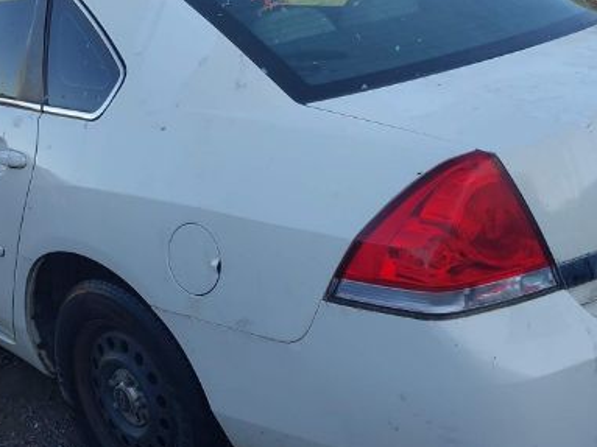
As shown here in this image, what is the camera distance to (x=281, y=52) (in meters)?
2.66

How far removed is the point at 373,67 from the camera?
266 cm

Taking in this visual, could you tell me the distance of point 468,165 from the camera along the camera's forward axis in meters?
2.17

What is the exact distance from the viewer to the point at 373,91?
8.25ft

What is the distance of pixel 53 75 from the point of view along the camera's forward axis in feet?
9.82

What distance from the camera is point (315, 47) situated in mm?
2734

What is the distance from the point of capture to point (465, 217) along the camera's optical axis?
215 cm

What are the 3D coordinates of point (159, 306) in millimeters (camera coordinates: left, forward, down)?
(344, 2599, 205)

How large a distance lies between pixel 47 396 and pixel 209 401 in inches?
55.0

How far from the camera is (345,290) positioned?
2220mm

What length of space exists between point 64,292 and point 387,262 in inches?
52.0

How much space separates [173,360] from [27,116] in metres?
0.87

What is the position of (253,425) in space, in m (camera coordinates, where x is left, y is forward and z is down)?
(0.11, 2.49, 0.48)

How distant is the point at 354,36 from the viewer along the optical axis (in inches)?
112

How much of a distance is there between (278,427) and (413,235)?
60cm

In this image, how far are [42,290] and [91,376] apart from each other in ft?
1.02

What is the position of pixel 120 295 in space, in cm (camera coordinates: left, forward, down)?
(47, 277, 19)
